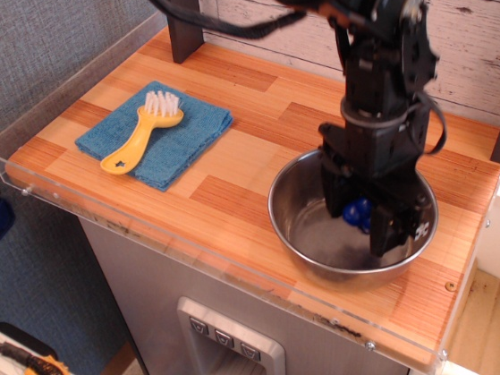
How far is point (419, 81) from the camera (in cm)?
31.0
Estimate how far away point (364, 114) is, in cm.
31.8
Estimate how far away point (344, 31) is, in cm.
30.6
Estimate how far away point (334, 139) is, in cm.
37.4
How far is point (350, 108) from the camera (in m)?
0.323
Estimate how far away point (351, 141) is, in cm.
34.3
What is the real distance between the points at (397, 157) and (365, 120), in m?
0.046
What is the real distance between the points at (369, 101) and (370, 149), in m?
0.031
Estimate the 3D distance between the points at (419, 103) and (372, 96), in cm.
3.7
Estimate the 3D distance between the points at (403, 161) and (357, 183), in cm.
3.7
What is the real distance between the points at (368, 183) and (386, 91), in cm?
8.3
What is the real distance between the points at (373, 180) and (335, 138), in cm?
4.9
